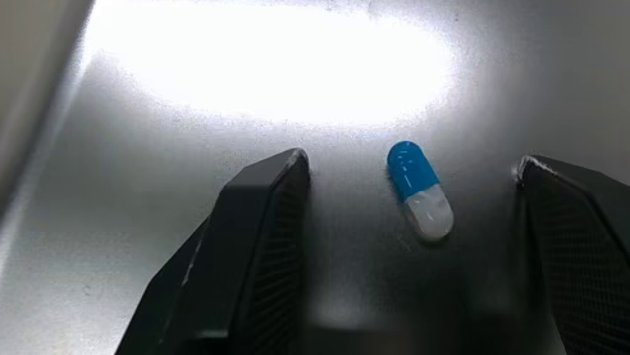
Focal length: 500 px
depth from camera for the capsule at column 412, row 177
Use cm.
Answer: approx. 10.1 cm
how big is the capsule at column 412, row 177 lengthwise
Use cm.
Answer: approx. 2.1 cm
